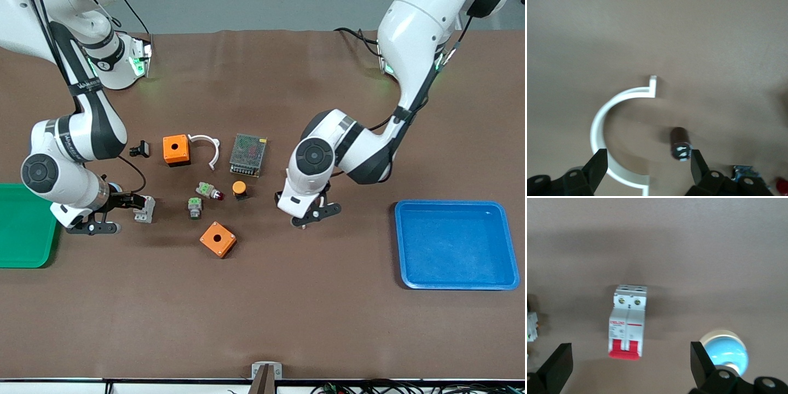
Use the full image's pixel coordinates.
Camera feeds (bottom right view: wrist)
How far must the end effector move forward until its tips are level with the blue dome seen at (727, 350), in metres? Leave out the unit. 0.083
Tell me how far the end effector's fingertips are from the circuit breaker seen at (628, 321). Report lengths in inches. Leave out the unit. 1.9
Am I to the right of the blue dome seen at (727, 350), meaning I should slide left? Nope.
